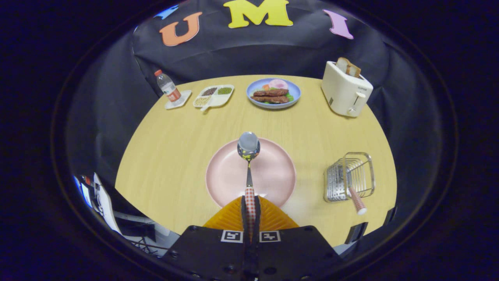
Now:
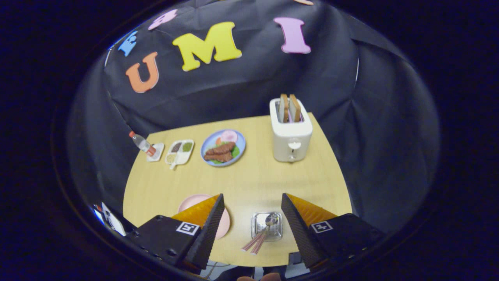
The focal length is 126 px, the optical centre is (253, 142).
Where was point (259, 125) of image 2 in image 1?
[307, 83]
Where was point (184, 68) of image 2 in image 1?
[231, 25]
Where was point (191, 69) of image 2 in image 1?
[238, 27]
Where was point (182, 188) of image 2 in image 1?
[215, 133]
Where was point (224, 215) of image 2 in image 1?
[284, 166]
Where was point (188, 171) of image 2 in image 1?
[226, 113]
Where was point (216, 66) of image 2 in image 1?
[266, 28]
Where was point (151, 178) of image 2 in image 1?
[166, 126]
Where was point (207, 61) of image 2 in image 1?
[257, 22]
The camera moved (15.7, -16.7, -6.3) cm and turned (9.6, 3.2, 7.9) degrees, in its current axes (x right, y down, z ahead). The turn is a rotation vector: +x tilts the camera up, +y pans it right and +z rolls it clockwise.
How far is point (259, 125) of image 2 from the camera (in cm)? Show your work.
Same point in image 1: (307, 83)
Lens distortion: too large to triangulate
Estimated depth ≈ 62.2 cm
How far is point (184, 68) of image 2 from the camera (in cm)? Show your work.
Same point in image 1: (231, 25)
Lens distortion: too large to triangulate
Estimated depth ≈ 50.9 cm
